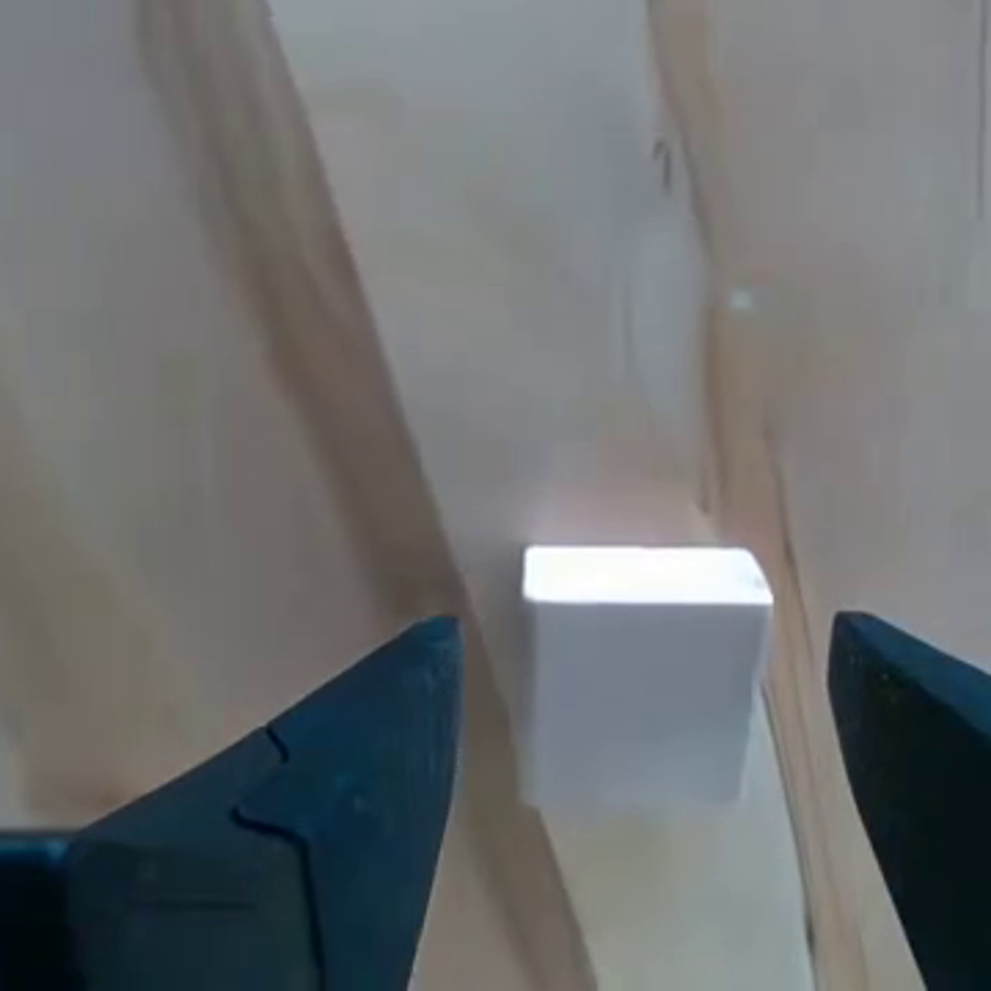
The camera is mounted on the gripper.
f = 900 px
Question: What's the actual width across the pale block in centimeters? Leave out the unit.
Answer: 2.8

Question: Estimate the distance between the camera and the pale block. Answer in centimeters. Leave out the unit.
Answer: 11.0

